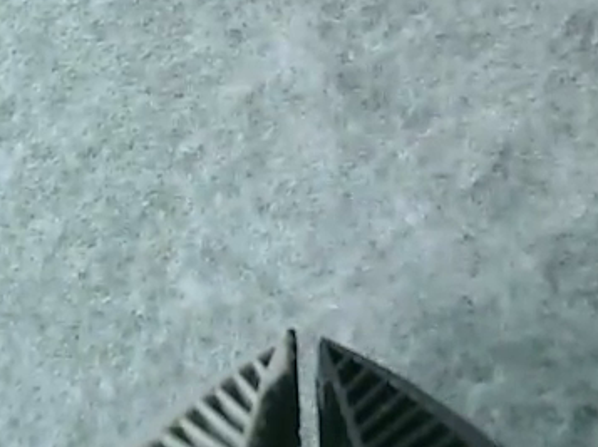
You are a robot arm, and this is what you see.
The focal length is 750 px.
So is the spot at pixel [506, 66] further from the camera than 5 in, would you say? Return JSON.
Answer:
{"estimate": true}
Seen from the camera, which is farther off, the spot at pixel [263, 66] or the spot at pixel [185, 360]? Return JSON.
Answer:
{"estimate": "spot at pixel [263, 66]"}
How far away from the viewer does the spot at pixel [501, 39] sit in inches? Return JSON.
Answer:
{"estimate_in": 8.0}
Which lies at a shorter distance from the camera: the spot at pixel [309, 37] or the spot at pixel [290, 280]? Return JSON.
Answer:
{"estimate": "spot at pixel [290, 280]"}
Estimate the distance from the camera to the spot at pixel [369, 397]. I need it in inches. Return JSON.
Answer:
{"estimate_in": 4.3}
